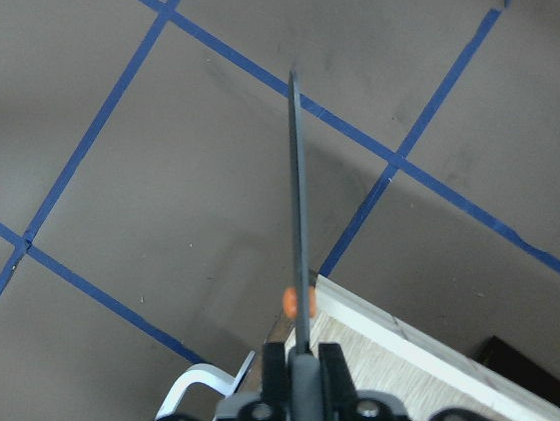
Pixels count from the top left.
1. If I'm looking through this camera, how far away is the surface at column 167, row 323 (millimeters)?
Around 409 millimeters.
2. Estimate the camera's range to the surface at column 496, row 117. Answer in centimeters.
Around 39.9 centimeters.
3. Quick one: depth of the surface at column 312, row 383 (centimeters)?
14.5 centimeters from the camera.
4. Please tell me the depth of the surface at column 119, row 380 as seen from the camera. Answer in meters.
Close to 0.412 meters.
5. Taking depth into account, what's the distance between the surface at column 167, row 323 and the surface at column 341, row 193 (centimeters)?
The distance is about 19.2 centimeters.
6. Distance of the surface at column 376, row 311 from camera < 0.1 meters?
no
